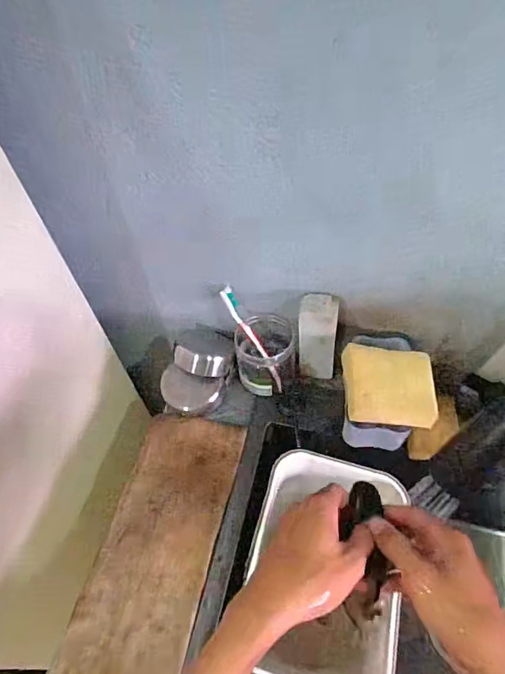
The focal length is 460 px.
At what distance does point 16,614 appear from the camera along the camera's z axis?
66.2 cm

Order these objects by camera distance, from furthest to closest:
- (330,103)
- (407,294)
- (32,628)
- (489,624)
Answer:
(32,628), (407,294), (330,103), (489,624)

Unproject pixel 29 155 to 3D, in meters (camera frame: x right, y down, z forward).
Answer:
(-0.248, -0.202, 0.516)

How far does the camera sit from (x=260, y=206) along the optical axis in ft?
1.844

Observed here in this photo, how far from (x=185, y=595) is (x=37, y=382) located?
36.2 cm

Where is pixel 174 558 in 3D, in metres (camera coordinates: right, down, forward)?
(-0.101, 0.285, 0.599)

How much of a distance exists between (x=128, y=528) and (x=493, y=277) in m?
0.553

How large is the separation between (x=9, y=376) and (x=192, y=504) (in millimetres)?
305

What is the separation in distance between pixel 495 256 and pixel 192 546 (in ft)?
1.677

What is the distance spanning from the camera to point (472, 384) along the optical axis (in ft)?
2.203

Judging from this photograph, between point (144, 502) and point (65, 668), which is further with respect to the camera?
point (144, 502)

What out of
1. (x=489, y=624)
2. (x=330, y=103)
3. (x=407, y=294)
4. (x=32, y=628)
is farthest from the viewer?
(x=32, y=628)

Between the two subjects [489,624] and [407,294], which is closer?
[489,624]

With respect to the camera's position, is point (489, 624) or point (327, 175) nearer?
point (489, 624)

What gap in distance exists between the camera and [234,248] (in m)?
0.631

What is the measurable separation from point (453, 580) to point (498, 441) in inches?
15.08

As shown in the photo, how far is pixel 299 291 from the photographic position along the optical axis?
661 millimetres

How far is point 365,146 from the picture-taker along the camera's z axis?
0.504 meters

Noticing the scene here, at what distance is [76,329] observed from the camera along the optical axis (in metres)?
0.726

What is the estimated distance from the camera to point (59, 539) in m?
0.744

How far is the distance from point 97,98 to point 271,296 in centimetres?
32.9

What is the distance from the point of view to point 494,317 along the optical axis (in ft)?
1.915

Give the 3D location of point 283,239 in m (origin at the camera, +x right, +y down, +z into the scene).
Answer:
(0.040, -0.127, 0.607)
